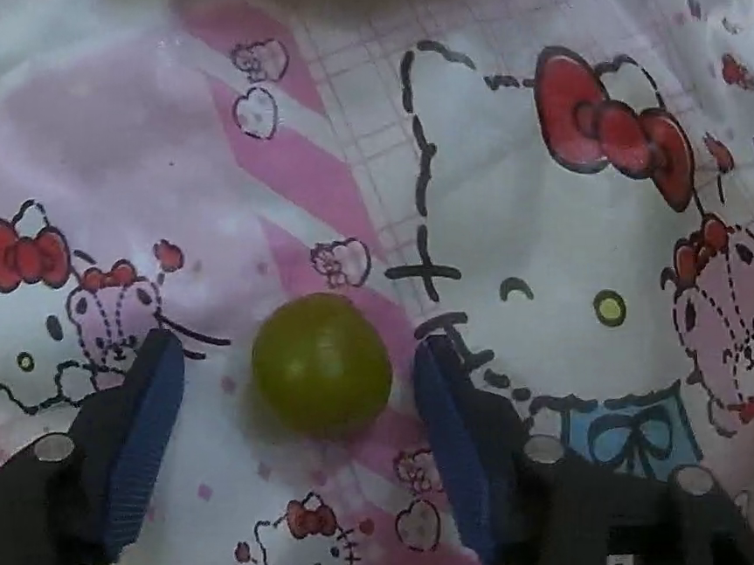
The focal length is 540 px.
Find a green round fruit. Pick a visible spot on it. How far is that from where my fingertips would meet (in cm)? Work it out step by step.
Where the fingertips would meet: pixel (295, 349), depth ≈ 13.1 cm
Green round fruit: pixel (320, 359), depth ≈ 10.7 cm
Forward = object depth − fingertip depth = 10.7 − 13.1 = -2.4 cm
Right of the fingertips ≈ 0.5 cm
Down from the fingertips ≈ -0.4 cm
Distance = √(forward² + right² + down²) = √((-2.4)² + 0.5² + (-0.4)²) = 2.5 cm
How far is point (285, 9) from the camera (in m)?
0.14
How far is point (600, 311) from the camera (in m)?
0.12
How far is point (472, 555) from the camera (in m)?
0.11
